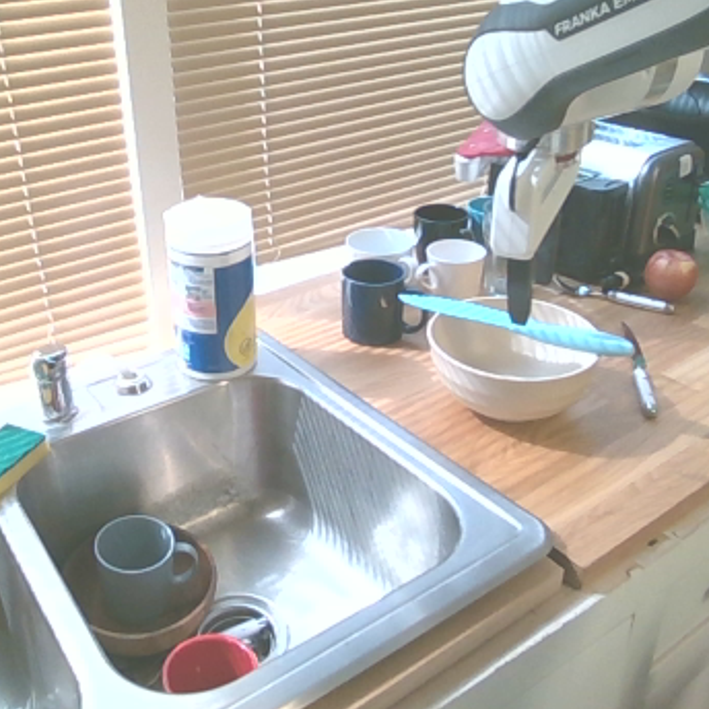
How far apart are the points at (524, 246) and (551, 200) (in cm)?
7.5
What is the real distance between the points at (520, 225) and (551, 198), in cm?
7.4
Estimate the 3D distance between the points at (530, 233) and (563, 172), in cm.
11.3
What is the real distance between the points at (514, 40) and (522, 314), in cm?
31.3
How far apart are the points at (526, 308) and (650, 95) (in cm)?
24.5
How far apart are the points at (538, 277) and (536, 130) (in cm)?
31.0
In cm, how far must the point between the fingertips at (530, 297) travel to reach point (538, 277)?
4.0
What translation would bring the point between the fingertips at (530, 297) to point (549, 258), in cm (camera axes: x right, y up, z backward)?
2.4, 4.0, -1.3
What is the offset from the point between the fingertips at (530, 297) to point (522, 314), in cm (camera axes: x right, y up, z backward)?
-2.3, -1.4, 4.2
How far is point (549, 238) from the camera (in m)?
0.834
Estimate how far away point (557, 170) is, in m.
0.760
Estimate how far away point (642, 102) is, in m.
0.610
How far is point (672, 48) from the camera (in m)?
0.472
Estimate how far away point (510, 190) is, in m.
0.681
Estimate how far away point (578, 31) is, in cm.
52.1
